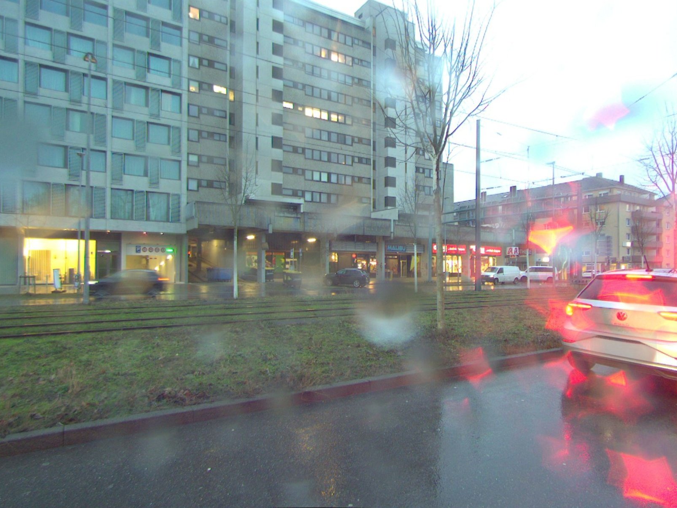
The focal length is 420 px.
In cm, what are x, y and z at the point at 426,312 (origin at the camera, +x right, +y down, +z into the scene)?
(224, 144, 1074)

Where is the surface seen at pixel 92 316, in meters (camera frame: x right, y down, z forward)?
(-5.80, 1.40, 9.54)

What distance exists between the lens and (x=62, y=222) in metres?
30.6

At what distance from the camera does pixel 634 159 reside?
538 inches

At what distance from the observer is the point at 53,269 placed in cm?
2639

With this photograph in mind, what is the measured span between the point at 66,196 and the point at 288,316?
97.3ft

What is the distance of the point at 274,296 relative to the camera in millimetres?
16013

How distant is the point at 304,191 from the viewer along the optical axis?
55847 mm

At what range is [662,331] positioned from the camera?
4.86 metres

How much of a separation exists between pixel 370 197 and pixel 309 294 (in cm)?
4585

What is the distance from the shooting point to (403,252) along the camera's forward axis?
5905cm

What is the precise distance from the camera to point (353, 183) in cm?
6016

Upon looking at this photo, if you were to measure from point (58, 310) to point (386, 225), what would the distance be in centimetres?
3818

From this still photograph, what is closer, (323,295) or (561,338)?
(561,338)

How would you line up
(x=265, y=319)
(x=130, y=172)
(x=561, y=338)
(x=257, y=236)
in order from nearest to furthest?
(x=561, y=338)
(x=265, y=319)
(x=130, y=172)
(x=257, y=236)

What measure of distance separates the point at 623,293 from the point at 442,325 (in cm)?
298

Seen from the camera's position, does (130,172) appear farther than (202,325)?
Yes

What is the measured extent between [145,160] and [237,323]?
3074cm

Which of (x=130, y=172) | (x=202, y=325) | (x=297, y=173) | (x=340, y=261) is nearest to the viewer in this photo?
(x=202, y=325)

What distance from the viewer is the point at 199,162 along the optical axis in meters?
48.1

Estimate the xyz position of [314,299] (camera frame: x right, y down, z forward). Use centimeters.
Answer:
(-87, 156, 1471)

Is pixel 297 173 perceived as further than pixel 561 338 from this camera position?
Yes

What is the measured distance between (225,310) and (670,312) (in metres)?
8.99
